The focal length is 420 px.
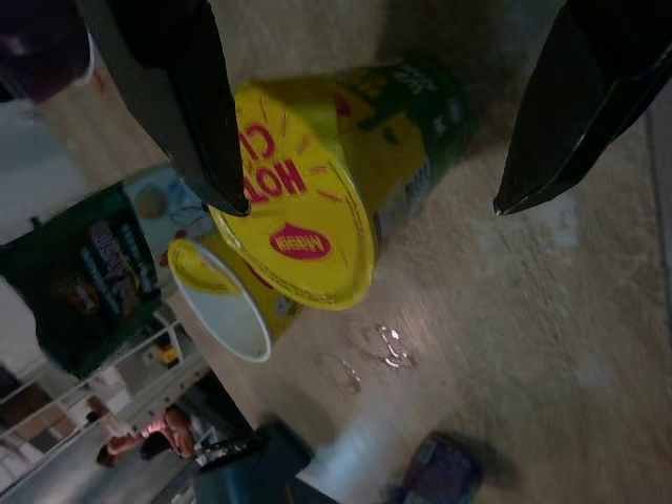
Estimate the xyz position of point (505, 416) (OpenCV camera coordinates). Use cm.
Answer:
(11.5, 10.6, 28.3)

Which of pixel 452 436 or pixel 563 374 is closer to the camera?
pixel 563 374

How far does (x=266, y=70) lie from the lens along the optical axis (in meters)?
0.244

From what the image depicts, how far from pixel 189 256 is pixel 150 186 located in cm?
8.7

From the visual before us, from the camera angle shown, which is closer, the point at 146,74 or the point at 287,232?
the point at 146,74

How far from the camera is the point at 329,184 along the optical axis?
11.8cm

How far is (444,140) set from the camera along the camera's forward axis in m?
0.162

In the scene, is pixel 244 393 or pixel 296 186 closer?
pixel 296 186

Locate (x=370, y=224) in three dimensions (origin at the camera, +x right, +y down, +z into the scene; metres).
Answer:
(0.009, -0.011, 0.119)

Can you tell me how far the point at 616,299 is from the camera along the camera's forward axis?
18.7 centimetres

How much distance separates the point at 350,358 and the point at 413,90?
27.5 centimetres

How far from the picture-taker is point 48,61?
1.053 feet

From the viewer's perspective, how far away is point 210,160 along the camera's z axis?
0.081 metres

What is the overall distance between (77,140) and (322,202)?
1.706 feet

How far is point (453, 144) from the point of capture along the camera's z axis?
17.1cm

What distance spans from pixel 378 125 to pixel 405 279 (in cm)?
15.6

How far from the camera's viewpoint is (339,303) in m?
0.149

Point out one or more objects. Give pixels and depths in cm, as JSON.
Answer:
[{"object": "yellow-lidded cup", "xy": [347, 201], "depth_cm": 11.8}]
